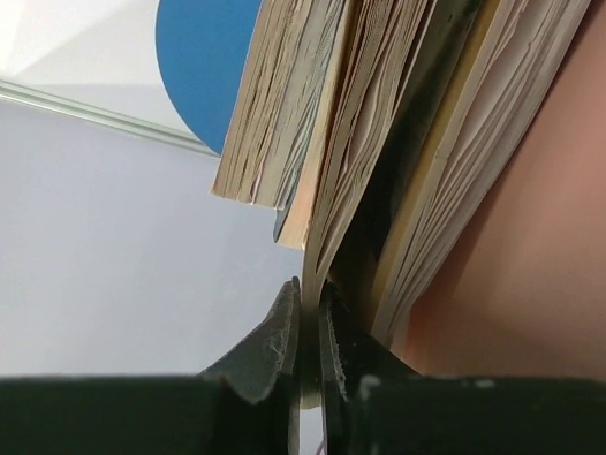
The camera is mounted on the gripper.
Prompt: Need the closer of pixel (135, 333) and pixel (585, 14) to the camera.
Response: Pixel (585, 14).

Prompt: what is distance between pixel (154, 188) and pixel (154, 359)
Roughly is fine. Don't use digits.
Response: Thirty-eight centimetres.

Prompt: Pixel (411, 83) to pixel (135, 333), how far? Roughly is fine. Don't use digits.
Response: Ninety-nine centimetres.

Prompt: Give me the range from the camera to pixel (65, 248). Roughly is fine. Don't use digits.
Response: Ninety-five centimetres.

Prompt: Of the two, pixel (154, 359) and pixel (411, 83), which is closest to the camera?
Response: Pixel (411, 83).

Prompt: Guess how far pixel (154, 188) is from the lens. Roughly is fine. Don't use digits.
Response: One hundred centimetres.

Prompt: From the camera, how far is pixel (369, 20)? Roughly is fine. Don't use digits.
Response: Ten centimetres.

Prompt: Give me the direct distance from pixel (369, 20) to pixel (65, 248). Roughly is fine. Don't use digits.
Response: One hundred centimetres.

